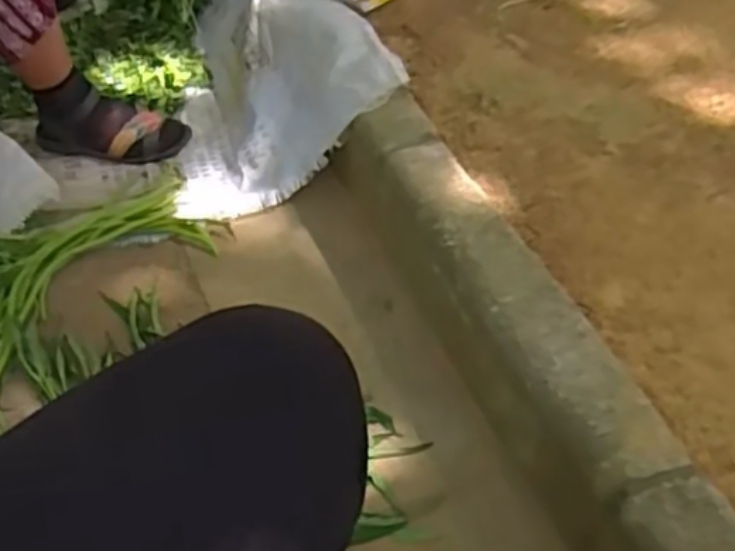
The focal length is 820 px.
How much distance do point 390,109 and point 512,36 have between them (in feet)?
1.109

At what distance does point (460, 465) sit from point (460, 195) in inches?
12.25

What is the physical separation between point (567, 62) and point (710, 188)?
299mm

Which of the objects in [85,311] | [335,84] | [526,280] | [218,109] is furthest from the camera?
[218,109]

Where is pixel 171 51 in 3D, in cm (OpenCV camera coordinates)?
(-33.6, -37.8, 136.9)

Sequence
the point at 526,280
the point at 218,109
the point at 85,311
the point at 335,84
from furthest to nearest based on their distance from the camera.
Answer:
the point at 218,109
the point at 335,84
the point at 85,311
the point at 526,280

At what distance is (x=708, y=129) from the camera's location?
123.5cm

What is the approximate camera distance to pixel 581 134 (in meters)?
1.199

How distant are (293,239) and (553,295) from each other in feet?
1.237

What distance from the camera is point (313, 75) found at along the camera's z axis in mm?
1175

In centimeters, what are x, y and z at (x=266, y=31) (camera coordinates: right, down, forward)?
(-16.1, -37.3, 126.8)

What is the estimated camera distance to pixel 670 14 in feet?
4.668

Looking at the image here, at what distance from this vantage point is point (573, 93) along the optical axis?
1.264m

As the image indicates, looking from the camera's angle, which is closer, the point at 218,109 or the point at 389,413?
the point at 389,413

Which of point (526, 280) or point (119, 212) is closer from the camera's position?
point (526, 280)

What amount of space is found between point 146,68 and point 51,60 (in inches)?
11.24

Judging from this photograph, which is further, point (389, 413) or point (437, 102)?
point (437, 102)

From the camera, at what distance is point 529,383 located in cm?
85.0

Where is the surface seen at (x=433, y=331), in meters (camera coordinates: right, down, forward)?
(0.073, 0.068, 1.010)

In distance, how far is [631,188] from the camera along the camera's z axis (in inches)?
44.73

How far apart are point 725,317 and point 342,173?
48.1cm

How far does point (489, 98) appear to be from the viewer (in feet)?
4.058

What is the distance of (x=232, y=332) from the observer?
0.471 m
